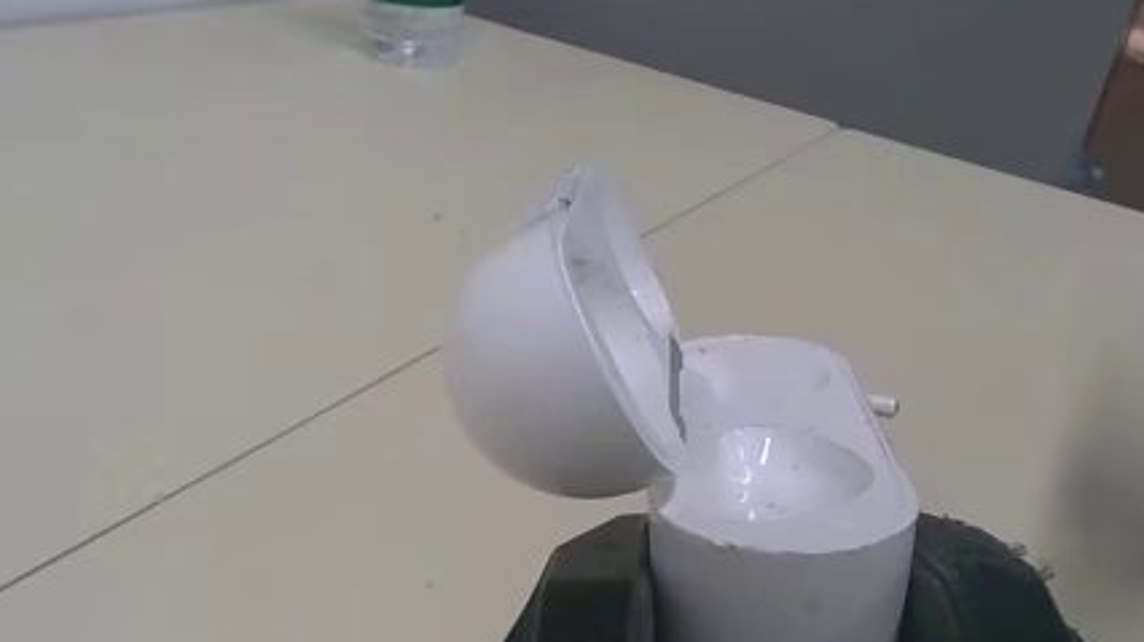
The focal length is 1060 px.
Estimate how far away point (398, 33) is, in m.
0.658
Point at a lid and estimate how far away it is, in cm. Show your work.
Pixel: (562, 345)
Edges: (513, 235), (616, 492)
Size in the image = sqrt((616 - 513)^2 + (492 - 235)^2) = 277 px
True size: about 2.1 cm
Distance = focal length * true size / size in the image = 1060 * 2.1 / 277 = 8.0 cm
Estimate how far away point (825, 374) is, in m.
0.096
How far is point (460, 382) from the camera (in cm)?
7.8
